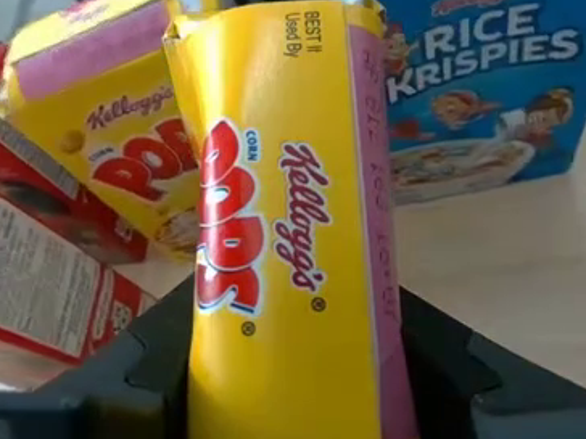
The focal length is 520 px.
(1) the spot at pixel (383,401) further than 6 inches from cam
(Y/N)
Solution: N
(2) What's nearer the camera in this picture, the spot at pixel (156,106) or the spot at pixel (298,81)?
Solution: the spot at pixel (298,81)
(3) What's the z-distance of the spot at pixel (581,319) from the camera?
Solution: about 7.8 inches
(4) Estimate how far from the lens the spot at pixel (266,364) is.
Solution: about 2.6 inches
